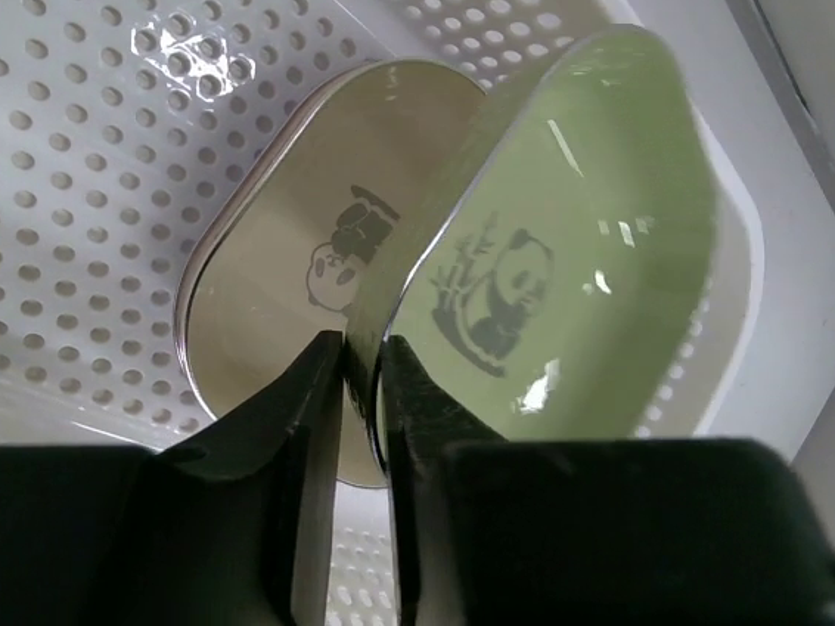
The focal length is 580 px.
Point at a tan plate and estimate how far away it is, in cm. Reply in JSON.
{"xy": [276, 267], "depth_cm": 21.2}
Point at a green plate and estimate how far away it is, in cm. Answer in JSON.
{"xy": [561, 242], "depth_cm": 20.4}
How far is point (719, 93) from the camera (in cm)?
34.6
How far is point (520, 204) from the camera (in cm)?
18.7
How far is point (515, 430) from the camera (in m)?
0.212
